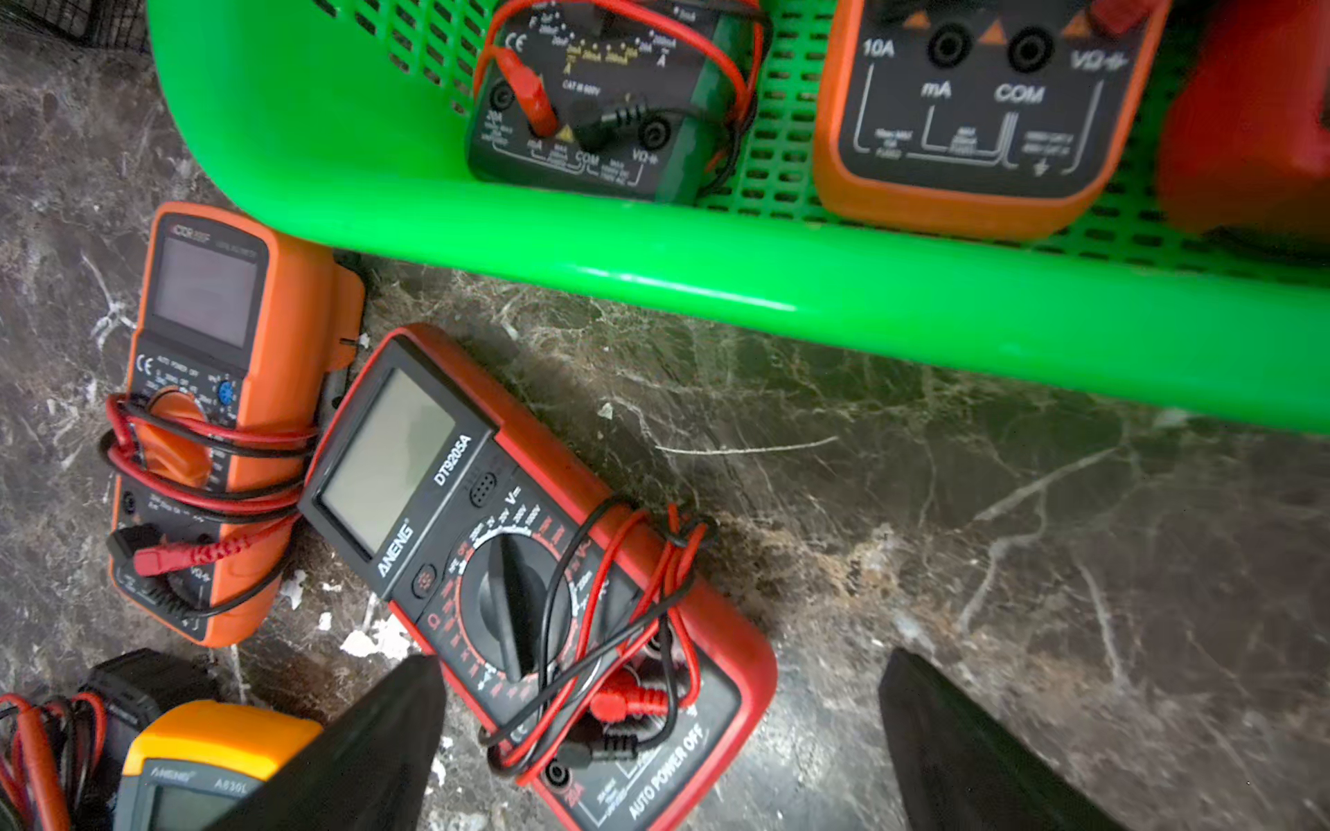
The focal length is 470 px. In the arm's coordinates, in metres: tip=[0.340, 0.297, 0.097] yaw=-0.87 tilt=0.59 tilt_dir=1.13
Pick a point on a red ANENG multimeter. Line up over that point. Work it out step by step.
Red ANENG multimeter: at (450, 497)
Spot straight below the gripper: (707, 603)
Error right in the picture ≈ -0.096 m
Error up in the picture ≈ 0.027 m
Picture right, in the arm's axes = (cos(yaw), sin(yaw)) = (cos(-0.87), sin(-0.87)) = (0.645, -0.764)
Picture up, in the arm's axes = (-sin(yaw), cos(yaw)) = (0.764, 0.645)
Move = error right × picture right + error up × picture up = -0.096 × (0.645, -0.764) + 0.027 × (0.764, 0.645) = (-0.041, 0.091) m
Goal = tip + move = (0.340, 0.297) + (-0.041, 0.091) = (0.299, 0.388) m
Length of the move = √((-0.041)² + 0.091²) = 0.100 m
Lined up before the move (within 0.02 m)? 0.100 ≥ 0.02, so no
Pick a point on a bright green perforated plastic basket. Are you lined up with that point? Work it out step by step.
Bright green perforated plastic basket: at (316, 93)
Spot straight below the gripper: (707, 603)
Error right in the picture ≈ -0.096 m
Error up in the picture ≈ 0.133 m
Picture right, in the arm's axes = (cos(yaw), sin(yaw)) = (cos(-0.87), sin(-0.87)) = (0.645, -0.764)
Picture up, in the arm's axes = (-sin(yaw), cos(yaw)) = (0.764, 0.645)
Move = error right × picture right + error up × picture up = -0.096 × (0.645, -0.764) + 0.133 × (0.764, 0.645) = (0.040, 0.159) m
Goal = tip + move = (0.340, 0.297) + (0.040, 0.159) = (0.380, 0.456) m
Length of the move = √(0.040² + 0.159²) = 0.164 m
Lined up (within 0.02 m)? 0.164 ≥ 0.02, so no
